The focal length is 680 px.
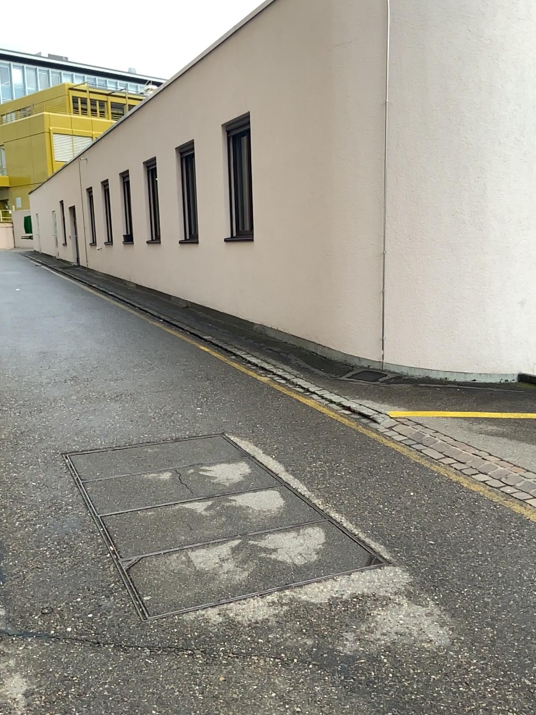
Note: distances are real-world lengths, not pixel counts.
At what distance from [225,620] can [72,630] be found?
594 mm

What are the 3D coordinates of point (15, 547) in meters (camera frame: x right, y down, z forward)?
(-1.23, 0.93, 3.31)

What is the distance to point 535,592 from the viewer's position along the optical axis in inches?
115

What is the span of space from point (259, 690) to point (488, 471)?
2.60 m

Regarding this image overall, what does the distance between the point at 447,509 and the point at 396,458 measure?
0.90m

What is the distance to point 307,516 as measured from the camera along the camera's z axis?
3749mm

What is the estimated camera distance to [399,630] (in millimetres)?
2664

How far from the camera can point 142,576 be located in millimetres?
3070

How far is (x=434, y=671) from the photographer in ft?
7.92

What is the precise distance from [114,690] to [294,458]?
251 cm

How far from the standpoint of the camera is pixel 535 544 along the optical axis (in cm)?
337

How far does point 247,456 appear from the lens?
15.5 feet

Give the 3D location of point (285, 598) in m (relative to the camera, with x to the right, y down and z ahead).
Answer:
(0.07, 1.04, 2.90)

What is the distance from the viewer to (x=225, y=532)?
3.53m

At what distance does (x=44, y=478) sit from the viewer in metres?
4.24

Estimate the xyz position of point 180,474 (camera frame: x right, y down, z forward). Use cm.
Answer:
(-56, 76, 433)
